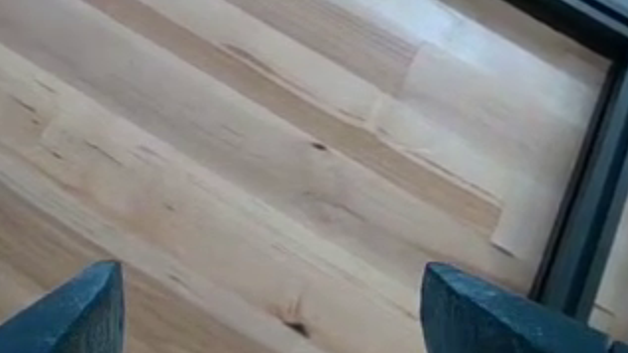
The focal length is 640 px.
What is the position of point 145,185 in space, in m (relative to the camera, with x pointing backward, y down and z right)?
(-0.291, 0.004, -0.078)

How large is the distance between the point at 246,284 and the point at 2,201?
115mm

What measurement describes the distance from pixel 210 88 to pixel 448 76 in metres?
0.131

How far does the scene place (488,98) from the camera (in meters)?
0.363

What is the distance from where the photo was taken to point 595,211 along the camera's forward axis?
0.337 metres

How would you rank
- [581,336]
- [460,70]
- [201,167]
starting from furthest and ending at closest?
[460,70] → [201,167] → [581,336]

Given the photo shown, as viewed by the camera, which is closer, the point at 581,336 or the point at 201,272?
the point at 581,336

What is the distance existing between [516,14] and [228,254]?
22.4cm

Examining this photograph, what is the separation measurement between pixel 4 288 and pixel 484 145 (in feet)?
0.805

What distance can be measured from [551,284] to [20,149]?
0.834 feet

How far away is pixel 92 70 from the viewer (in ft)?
0.998

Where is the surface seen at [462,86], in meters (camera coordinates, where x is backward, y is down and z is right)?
(-0.361, -0.049, 0.078)

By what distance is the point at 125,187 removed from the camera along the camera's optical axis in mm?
288

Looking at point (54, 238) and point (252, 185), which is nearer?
point (54, 238)

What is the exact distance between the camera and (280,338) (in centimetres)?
28.3

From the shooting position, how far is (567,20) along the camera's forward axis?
0.389 m

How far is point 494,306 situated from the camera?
91mm

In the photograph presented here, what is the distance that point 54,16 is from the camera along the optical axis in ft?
1.014

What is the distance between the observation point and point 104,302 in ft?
0.286

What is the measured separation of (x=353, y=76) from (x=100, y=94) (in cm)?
13.1

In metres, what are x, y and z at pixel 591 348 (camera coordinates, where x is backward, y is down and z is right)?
(-0.079, 0.020, 0.031)

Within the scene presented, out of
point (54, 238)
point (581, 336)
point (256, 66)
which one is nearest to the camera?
point (581, 336)

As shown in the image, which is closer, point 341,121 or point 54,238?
point 54,238
